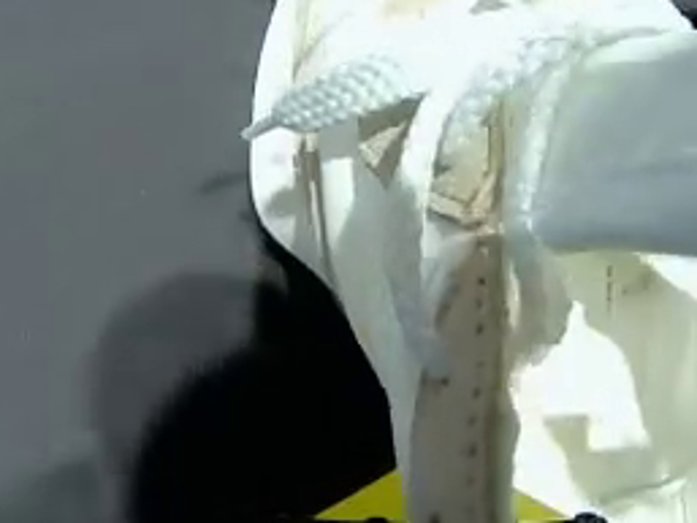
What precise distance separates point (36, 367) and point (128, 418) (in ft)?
0.117

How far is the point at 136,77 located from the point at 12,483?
13.9cm

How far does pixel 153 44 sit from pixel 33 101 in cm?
4.7

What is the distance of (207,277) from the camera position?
0.167 m

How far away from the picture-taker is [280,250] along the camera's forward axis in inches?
6.66

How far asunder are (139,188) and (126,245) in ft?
0.058

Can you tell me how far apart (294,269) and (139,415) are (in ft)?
0.216

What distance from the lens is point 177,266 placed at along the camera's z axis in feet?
0.549

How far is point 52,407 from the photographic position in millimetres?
161

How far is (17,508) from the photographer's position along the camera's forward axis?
157 millimetres

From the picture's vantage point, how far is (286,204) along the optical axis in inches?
6.34

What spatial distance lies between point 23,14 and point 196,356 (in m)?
0.140

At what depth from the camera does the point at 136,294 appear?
16.6 cm

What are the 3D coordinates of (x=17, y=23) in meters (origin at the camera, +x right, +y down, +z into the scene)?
(-0.127, -0.084, 0.173)

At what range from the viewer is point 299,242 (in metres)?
0.161

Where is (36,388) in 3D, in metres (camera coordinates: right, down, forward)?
(-0.102, 0.040, 0.162)

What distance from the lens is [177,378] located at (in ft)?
0.539

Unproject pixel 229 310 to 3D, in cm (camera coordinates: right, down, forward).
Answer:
(-3.5, 1.4, 16.7)
